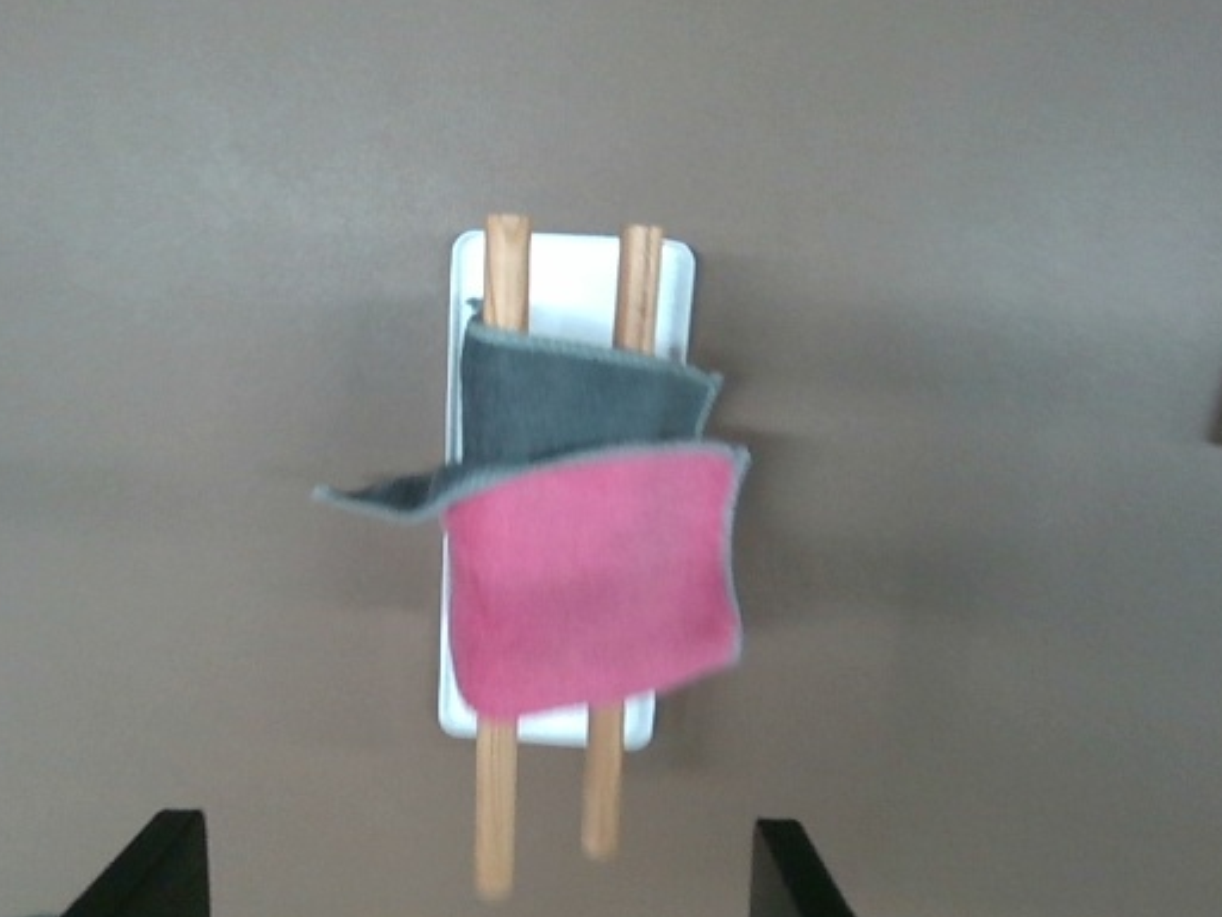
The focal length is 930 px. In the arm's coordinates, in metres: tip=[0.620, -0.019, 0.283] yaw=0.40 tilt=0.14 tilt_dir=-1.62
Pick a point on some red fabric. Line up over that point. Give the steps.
Red fabric: at (589, 568)
Spot straight below the gripper: (537, 608)
Offset right in the picture ≈ 0.018 m
Offset up in the picture ≈ 0.011 m
Picture right, in the arm's axes = (cos(yaw), sin(yaw)) = (cos(0.40), sin(0.40)) = (0.921, 0.389)
Picture up, in the arm's axes = (-sin(yaw), cos(yaw)) = (-0.389, 0.921)
Move = offset right × picture right + offset up × picture up = 0.018 × (0.921, 0.389) + 0.011 × (-0.389, 0.921) = (0.012, 0.017) m
New position = tip + move = (0.620, -0.019) + (0.012, 0.017) = (0.632, -0.002) m
Length of the move = √(0.012² + 0.017²) = 0.021 m
Lined up already (within 0.02 m)? 0.021 ≥ 0.02, so no
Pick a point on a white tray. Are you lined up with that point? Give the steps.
White tray: at (572, 270)
Spot straight below the gripper: (537, 608)
Offset right in the picture ≈ 0.011 m
Offset up in the picture ≈ 0.116 m
Picture right, in the arm's axes = (cos(yaw), sin(yaw)) = (cos(0.40), sin(0.40)) = (0.921, 0.389)
Picture up, in the arm's axes = (-sin(yaw), cos(yaw)) = (-0.389, 0.921)
Move = offset right × picture right + offset up × picture up = 0.011 × (0.921, 0.389) + 0.116 × (-0.389, 0.921) = (-0.035, 0.111) m
New position = tip + move = (0.620, -0.019) + (-0.035, 0.111) = (0.585, 0.092) m
Length of the move = √((-0.035)² + 0.111²) = 0.116 m
Lined up (within 0.02 m)? 0.116 ≥ 0.02, so no
